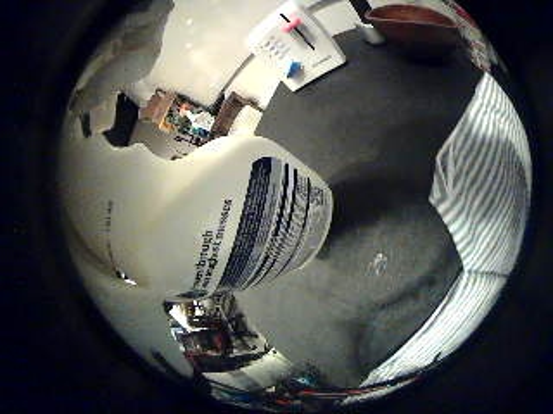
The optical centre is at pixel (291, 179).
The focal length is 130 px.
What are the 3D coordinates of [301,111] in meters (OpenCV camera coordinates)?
(0.015, -0.148, 0.283)

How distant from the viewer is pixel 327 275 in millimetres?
137

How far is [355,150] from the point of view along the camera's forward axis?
6.72 inches

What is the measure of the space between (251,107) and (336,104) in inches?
32.20

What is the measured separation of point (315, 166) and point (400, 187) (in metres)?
0.13

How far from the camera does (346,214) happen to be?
15.1cm

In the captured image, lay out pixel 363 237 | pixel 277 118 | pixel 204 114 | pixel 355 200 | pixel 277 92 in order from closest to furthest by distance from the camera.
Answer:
pixel 363 237 → pixel 355 200 → pixel 277 118 → pixel 277 92 → pixel 204 114

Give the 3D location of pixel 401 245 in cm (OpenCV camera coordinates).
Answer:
(11.1, 7.4, 9.9)

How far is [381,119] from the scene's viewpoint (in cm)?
15.5

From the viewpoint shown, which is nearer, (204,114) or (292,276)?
(292,276)

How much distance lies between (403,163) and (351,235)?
10.6 cm

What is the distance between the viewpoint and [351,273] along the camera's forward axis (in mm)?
121

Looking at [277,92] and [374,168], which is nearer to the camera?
[374,168]

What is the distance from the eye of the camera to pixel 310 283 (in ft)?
0.48

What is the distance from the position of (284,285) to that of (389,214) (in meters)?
0.19

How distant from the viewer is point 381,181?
0.445 feet

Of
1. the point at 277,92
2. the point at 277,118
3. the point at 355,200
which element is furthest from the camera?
the point at 277,92

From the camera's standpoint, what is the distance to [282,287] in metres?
0.17

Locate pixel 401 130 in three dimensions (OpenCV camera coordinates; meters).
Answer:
(0.138, -0.058, 0.132)

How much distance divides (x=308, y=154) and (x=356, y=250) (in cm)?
16.6

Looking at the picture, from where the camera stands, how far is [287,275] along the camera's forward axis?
0.17m

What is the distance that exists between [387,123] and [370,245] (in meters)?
0.16

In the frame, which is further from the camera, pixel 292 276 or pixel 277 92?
pixel 277 92
